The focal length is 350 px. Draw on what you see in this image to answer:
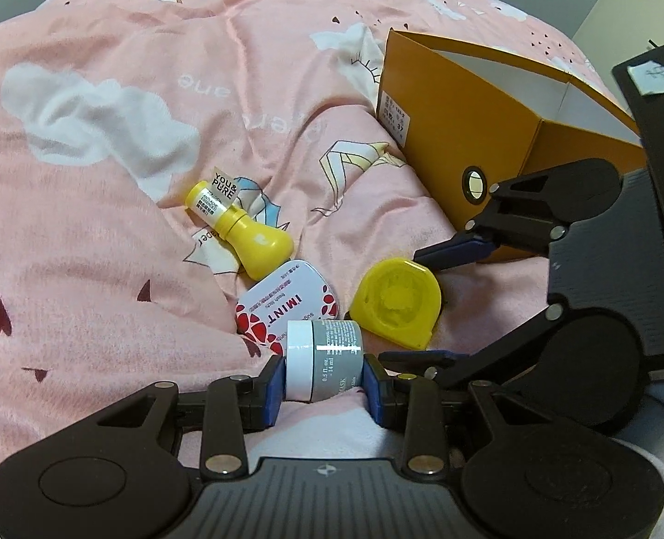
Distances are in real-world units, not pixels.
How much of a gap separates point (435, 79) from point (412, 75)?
0.04m

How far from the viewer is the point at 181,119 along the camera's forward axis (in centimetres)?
22.6

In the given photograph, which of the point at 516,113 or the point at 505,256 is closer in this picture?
the point at 516,113

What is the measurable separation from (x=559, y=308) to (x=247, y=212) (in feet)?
0.70

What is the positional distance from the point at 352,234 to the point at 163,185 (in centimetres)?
13.8

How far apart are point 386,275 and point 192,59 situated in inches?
10.06

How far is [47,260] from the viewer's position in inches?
3.93

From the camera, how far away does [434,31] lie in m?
0.50

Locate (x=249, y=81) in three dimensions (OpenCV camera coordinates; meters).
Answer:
(-0.079, -0.184, 0.295)

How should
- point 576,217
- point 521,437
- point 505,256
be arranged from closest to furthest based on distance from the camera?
point 521,437, point 576,217, point 505,256

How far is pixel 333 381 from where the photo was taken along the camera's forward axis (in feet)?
0.45

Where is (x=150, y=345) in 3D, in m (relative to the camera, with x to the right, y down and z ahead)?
(-0.068, 0.028, 0.114)

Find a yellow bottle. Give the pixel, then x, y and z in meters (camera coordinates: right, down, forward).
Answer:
(241, 227), at (-0.061, -0.028, 0.227)

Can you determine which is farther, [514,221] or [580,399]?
[514,221]

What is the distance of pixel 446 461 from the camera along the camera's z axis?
6.1 cm

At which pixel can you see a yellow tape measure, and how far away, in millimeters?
(394,306), 205 millimeters

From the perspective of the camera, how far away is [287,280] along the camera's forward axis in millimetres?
216

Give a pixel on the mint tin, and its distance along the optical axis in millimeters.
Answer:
[288,301], 213 millimeters

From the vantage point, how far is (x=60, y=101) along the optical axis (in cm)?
15.7

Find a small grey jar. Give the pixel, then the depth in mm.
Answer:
(325, 357), 139 mm

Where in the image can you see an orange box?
(487, 125)

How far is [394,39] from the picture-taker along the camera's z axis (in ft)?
0.92
